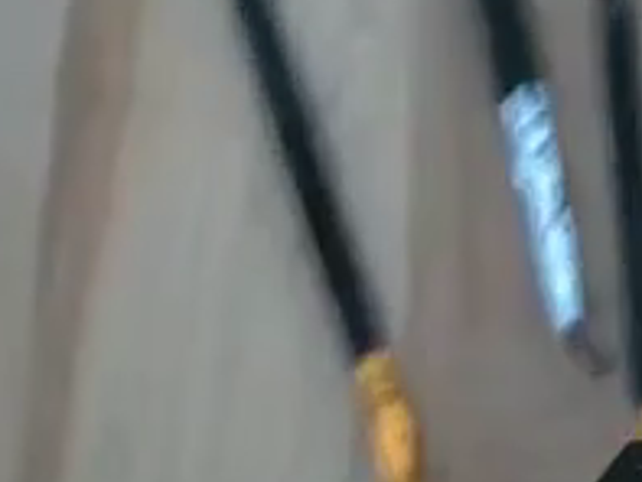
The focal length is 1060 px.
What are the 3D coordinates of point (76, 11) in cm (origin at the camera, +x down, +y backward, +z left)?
(-3.1, -15.4, 3.1)

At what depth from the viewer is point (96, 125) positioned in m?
0.15

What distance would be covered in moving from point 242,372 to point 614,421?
4.5 cm

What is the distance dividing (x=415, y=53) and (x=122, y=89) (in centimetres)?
3.9

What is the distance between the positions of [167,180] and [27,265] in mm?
20

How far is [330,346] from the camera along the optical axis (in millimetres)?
131

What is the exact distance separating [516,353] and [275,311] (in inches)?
1.19

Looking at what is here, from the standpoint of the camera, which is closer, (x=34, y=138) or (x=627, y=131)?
(x=627, y=131)

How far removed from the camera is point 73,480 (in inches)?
5.33

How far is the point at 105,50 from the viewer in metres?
0.15

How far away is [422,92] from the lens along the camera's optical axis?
0.448 feet

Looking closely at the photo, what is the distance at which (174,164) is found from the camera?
14.3 cm

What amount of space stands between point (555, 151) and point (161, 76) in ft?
0.17

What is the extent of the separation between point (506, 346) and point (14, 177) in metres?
0.07

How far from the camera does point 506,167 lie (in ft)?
0.43

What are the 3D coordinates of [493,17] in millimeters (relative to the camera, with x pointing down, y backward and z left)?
(-29, -136, -22)

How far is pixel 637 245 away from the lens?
0.402ft

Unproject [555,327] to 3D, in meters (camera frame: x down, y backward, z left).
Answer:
(0.010, -0.123, -0.028)

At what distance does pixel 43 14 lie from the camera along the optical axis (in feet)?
0.51
